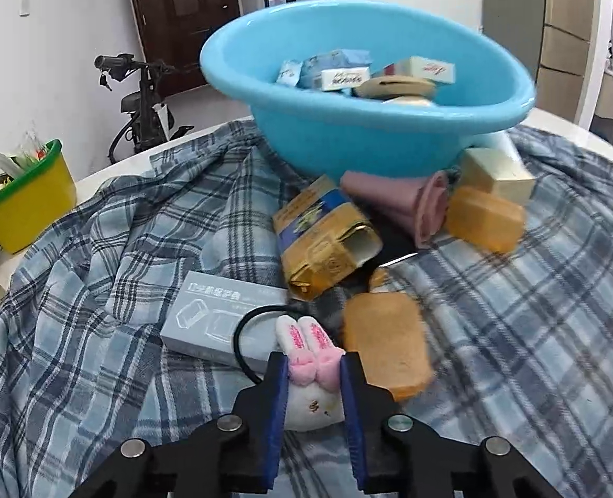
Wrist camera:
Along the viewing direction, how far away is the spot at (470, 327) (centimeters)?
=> about 17.5 centimeters
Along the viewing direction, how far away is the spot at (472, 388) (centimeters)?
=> about 14.1 centimeters
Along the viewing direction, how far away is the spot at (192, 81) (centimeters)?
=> about 345.2 centimeters
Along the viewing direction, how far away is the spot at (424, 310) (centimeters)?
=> about 18.5 centimeters
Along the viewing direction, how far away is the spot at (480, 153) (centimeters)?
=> about 23.0 centimeters
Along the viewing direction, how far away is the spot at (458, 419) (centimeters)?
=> about 13.4 centimeters
